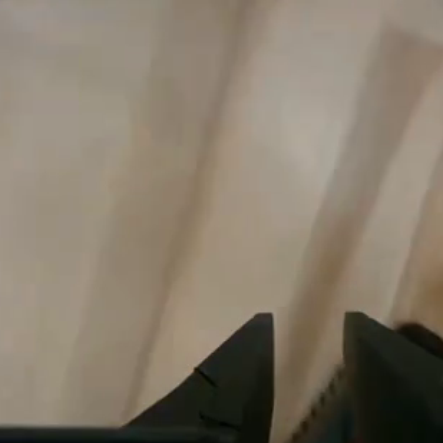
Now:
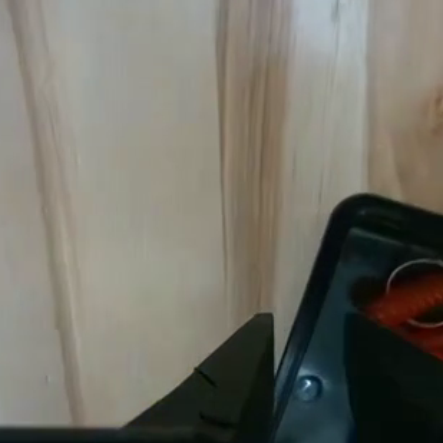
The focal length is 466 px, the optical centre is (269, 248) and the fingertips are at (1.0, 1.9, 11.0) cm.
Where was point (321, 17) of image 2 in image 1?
[393, 213]
